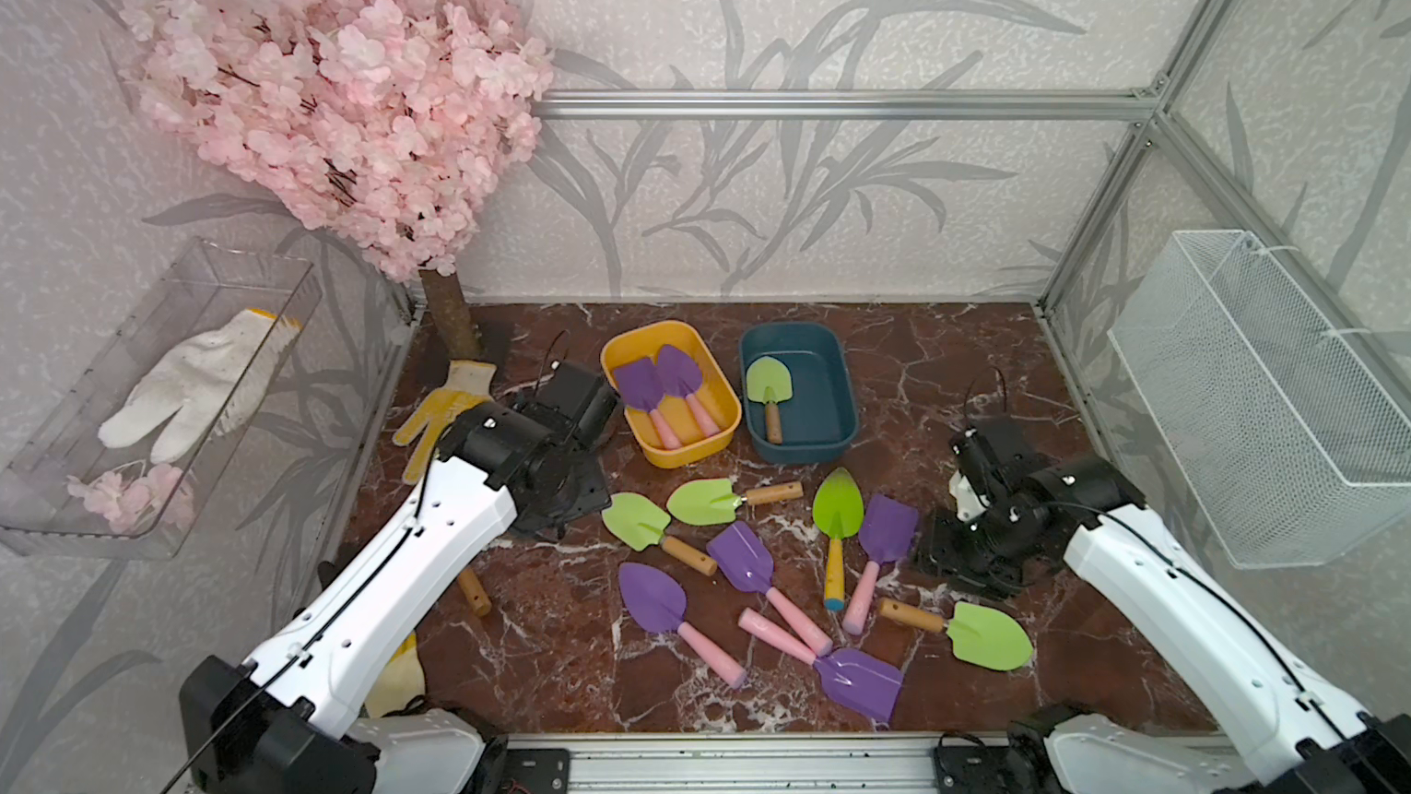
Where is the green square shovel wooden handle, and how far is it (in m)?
(768, 381), 1.108 m
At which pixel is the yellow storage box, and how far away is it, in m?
(679, 405), 1.085 m
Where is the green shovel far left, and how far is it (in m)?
(470, 585), 0.876 m
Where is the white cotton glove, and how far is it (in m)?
(216, 381), 0.704 m
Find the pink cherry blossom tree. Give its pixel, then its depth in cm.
(382, 87), 67.3 cm
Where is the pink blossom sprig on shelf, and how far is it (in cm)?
(142, 503), 60.0 cm
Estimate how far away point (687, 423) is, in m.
1.062
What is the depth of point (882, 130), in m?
1.025
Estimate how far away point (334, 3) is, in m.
0.807
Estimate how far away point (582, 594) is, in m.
0.891
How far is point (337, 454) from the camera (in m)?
1.061
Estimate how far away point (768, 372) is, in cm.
111.8
